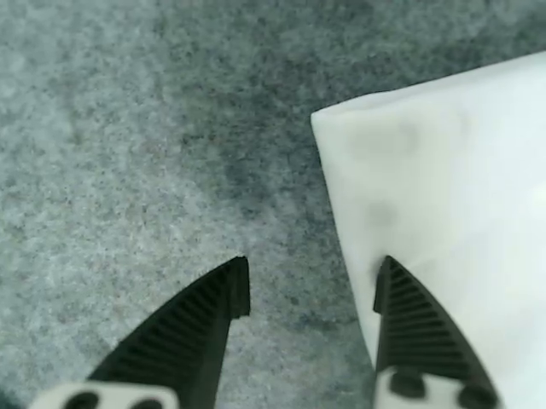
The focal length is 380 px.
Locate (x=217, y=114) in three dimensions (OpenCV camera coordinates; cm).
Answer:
(-1.7, -2.9, 12.5)

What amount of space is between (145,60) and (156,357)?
86 millimetres

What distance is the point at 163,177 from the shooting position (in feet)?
0.434

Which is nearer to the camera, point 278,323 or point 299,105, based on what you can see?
point 299,105

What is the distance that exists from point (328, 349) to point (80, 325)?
10.0 centimetres

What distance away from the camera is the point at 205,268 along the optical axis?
0.146m

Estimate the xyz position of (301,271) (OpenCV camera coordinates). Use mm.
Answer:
(11, 25, 146)

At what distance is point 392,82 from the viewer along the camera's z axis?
4.75 inches

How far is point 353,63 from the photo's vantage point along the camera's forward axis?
11.9 cm

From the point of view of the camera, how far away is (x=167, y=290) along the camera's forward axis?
0.149 m

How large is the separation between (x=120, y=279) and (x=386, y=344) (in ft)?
0.337

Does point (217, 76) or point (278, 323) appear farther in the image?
point (278, 323)

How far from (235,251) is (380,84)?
0.076 metres

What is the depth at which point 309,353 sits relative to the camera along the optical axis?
0.160 meters

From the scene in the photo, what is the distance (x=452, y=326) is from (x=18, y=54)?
14.4 cm

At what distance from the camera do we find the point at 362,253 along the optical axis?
5.24 inches

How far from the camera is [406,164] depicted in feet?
0.394

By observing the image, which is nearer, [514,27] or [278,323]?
[514,27]

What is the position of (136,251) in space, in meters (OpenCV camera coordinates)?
(-0.050, 0.017, 0.143)

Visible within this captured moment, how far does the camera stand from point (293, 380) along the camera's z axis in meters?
0.165

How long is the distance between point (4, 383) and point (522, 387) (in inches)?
8.46
